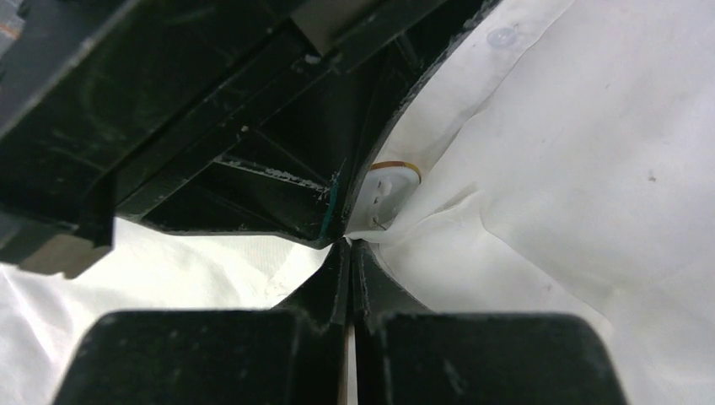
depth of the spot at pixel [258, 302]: 16.9 cm
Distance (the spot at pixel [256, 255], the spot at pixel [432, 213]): 8.5 cm
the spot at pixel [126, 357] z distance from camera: 3.1 cm
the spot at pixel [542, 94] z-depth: 17.0 cm
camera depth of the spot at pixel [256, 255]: 17.2 cm
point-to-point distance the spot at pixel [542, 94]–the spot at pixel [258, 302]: 16.4 cm
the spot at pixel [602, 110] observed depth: 16.8 cm
